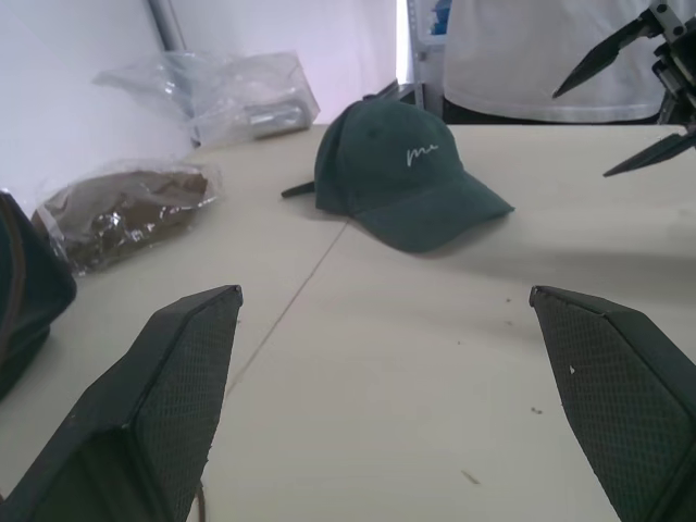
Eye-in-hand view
> Can I get the width of the cap? No need to be exact. Tell me briefly.
roughly 22 cm
> Whats the length of the brim
No need to be exact. Tell me briefly.
Looks like 14 cm.
> What is the true 3D distance from the brim at (419, 223) to the cap at (389, 171)? No need to be exact. Tell me briefly.
Close to 7 cm.
